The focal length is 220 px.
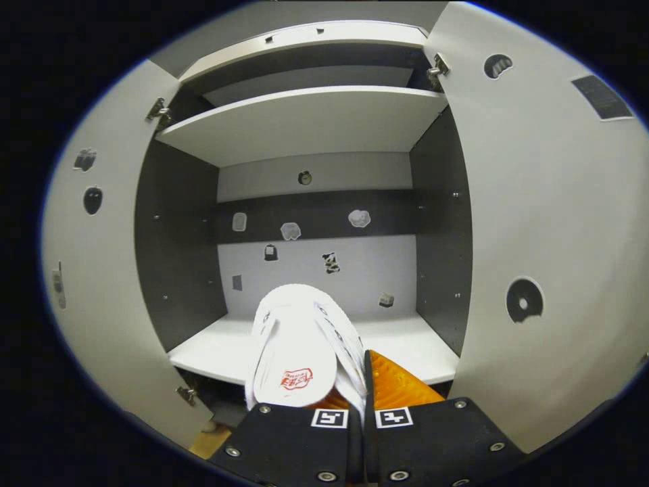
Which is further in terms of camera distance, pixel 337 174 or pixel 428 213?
pixel 337 174

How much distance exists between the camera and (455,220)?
0.260 metres

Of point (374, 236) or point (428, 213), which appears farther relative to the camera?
point (374, 236)

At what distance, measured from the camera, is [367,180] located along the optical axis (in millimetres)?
485

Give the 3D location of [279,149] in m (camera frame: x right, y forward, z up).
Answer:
(-0.111, 0.450, 0.245)

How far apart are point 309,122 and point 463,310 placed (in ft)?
1.400

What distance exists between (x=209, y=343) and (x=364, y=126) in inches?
22.69

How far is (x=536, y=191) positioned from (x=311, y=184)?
462mm

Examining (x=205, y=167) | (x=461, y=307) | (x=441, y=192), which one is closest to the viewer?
(x=461, y=307)

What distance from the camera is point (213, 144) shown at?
366 millimetres

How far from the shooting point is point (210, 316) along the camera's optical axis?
465mm

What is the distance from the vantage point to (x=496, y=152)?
0.133m

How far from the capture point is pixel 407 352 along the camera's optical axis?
0.304 meters

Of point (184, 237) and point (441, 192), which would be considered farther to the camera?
point (184, 237)

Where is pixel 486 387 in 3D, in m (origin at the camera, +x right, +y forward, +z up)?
(0.165, 0.130, -0.179)

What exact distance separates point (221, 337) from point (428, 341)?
42.6 cm

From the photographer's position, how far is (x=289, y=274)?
1.711ft

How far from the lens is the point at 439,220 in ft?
1.070

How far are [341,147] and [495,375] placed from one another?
1.773ft

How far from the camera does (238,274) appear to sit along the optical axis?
1.762 feet

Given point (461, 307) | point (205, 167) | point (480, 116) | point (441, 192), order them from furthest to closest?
point (205, 167) > point (441, 192) > point (461, 307) > point (480, 116)

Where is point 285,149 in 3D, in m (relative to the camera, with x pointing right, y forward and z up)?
(-0.097, 0.456, 0.245)

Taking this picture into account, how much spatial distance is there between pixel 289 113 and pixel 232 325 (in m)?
0.526
